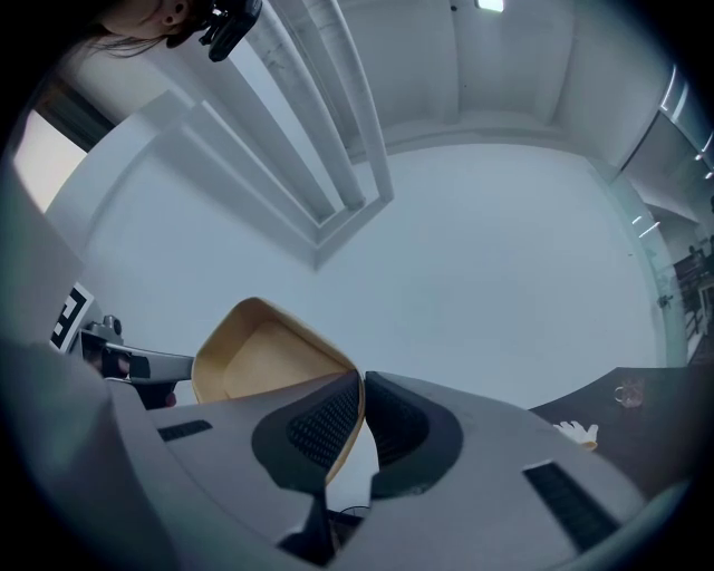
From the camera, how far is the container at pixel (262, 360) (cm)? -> approx. 14.9 cm
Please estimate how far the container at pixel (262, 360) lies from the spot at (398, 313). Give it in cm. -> approx. 77.7 cm
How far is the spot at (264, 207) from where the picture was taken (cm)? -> approx. 71.4 cm
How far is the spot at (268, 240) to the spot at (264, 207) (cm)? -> approx. 16.4 cm
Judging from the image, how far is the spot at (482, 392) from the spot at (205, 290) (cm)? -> approx. 120.5 cm
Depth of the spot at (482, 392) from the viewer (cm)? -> approx. 61.6 cm
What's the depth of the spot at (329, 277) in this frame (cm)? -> approx. 106.6 cm
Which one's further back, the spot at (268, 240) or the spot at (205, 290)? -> the spot at (268, 240)
